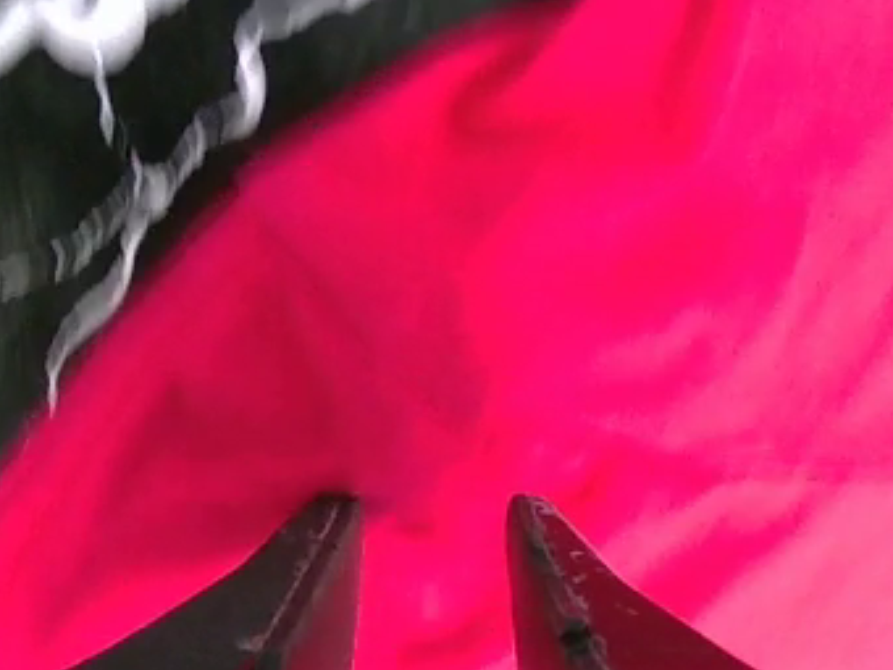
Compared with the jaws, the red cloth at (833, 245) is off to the right.
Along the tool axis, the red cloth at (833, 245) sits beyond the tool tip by 1.5 inches.
